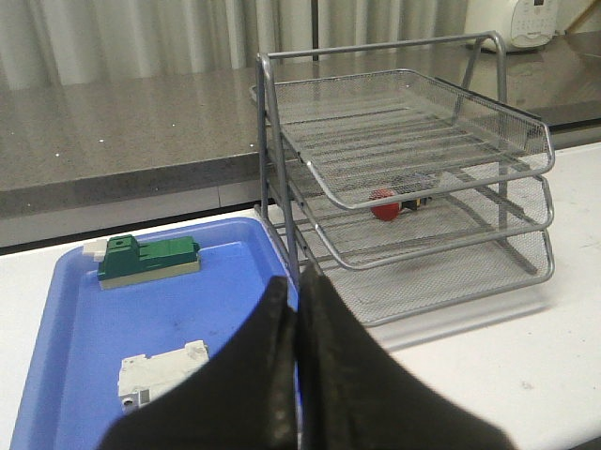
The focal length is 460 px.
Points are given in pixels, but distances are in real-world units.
Kindly provide the distance between the spot at [293, 283] and the spot at [93, 374]. A rough figure will do. Don't use digits. twenty-three centimetres
Compute the depth of the spot at [293, 283] in camera coordinates. A rough figure will do. Don't use digits. fifty-five centimetres
depth of the spot at [36, 338]
A rough figure will do. Don't use digits. forty-six centimetres
The spot at [322, 157] — depth? A rough figure will do. Don't use digits. fifty-three centimetres
